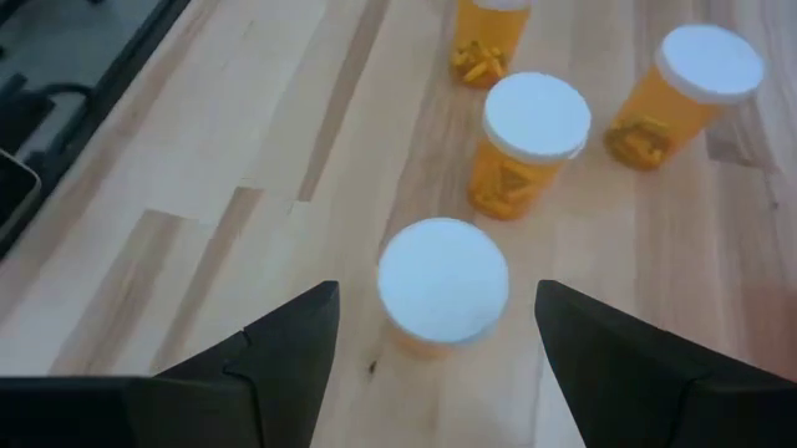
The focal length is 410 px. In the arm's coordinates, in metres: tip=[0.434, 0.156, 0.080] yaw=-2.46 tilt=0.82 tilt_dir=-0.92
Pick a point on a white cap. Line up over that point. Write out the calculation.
White cap: at (443, 271)
Spot straight below the gripper: (429, 316)
Gap right in the picture ~ 0.005 m
Gap up in the picture ~ 0.015 m
Picture right, in the arm's axes = (cos(yaw), sin(yaw)) = (cos(-2.46), sin(-2.46)) = (-0.777, -0.630)
Picture up, in the arm's axes = (-sin(yaw), cos(yaw)) = (0.630, -0.777)
Move = gap right * picture right + gap up * picture up = 0.005 * (-0.777, -0.630) + 0.015 * (0.630, -0.777) = (0.006, -0.015) m
New position = tip + move = (0.434, 0.156) + (0.006, -0.015) = (0.440, 0.141) m
Length of the move = sqrt(0.006**2 + (-0.015)**2) = 0.016 m
Lined up already (within 0.02 m)? 0.016 < 0.02, so yes
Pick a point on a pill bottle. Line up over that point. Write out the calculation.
Pill bottle: at (704, 75)
Spot straight below the gripper: (429, 316)
Gap right in the picture ~ 0.128 m
Gap up in the picture ~ 0.111 m
Picture right, in the arm's axes = (cos(yaw), sin(yaw)) = (cos(-2.46), sin(-2.46)) = (-0.777, -0.630)
Picture up, in the arm's axes = (-sin(yaw), cos(yaw)) = (0.630, -0.777)
Move = gap right * picture right + gap up * picture up = 0.128 * (-0.777, -0.630) + 0.111 * (0.630, -0.777) = (-0.030, -0.167) m
New position = tip + move = (0.434, 0.156) + (-0.030, -0.167) = (0.404, -0.011) m
Length of the move = sqrt((-0.030)**2 + (-0.167)**2) = 0.170 m
Lined up already (within 0.02 m)? 0.170 >= 0.02, so no
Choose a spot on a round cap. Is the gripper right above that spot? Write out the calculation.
Round cap: at (538, 117)
Spot straight below the gripper: (429, 316)
Gap right in the picture ~ 0.048 m
Gap up in the picture ~ 0.085 m
Picture right, in the arm's axes = (cos(yaw), sin(yaw)) = (cos(-2.46), sin(-2.46)) = (-0.777, -0.630)
Picture up, in the arm's axes = (-sin(yaw), cos(yaw)) = (0.630, -0.777)
Move = gap right * picture right + gap up * picture up = 0.048 * (-0.777, -0.630) + 0.085 * (0.630, -0.777) = (0.016, -0.096) m
New position = tip + move = (0.434, 0.156) + (0.016, -0.096) = (0.450, 0.060) m
Length of the move = sqrt(0.016**2 + (-0.096)**2) = 0.097 m
Lined up (within 0.02 m)? 0.097 >= 0.02, so no
